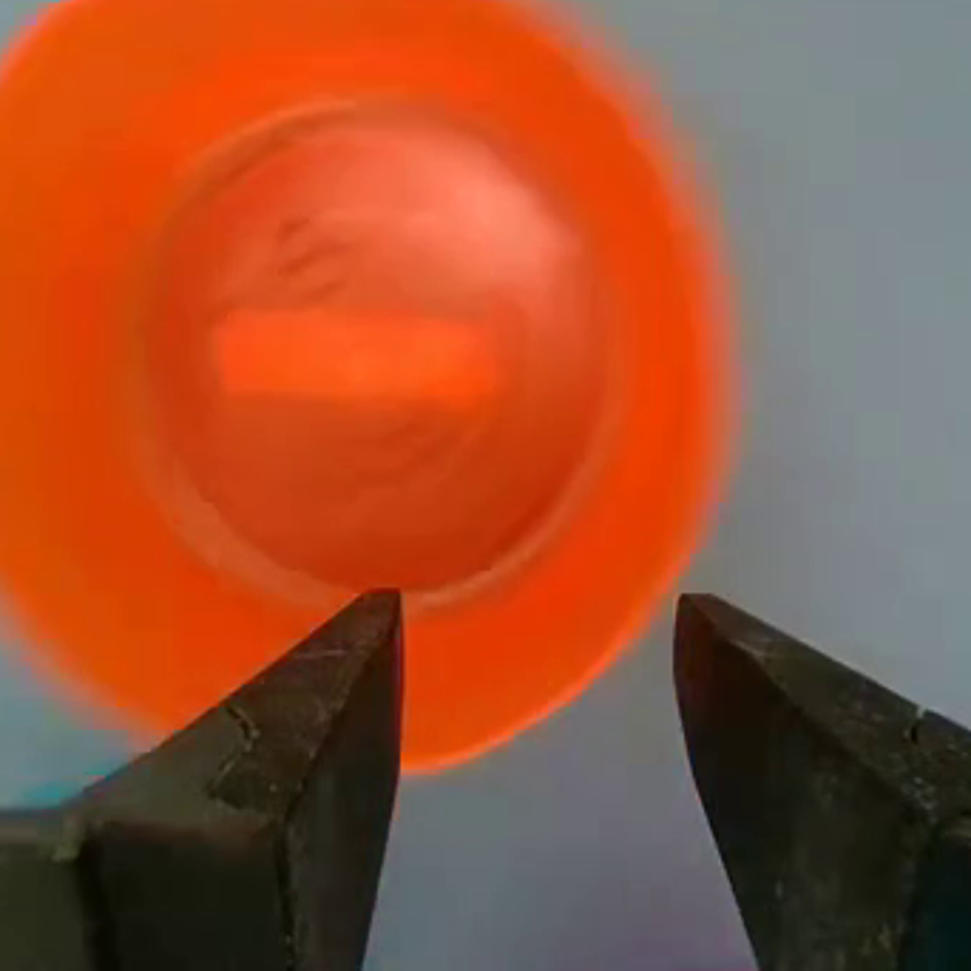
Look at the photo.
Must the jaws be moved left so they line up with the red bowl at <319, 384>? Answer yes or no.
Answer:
yes
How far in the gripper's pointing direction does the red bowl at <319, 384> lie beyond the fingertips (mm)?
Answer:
That'd be 58 millimetres.
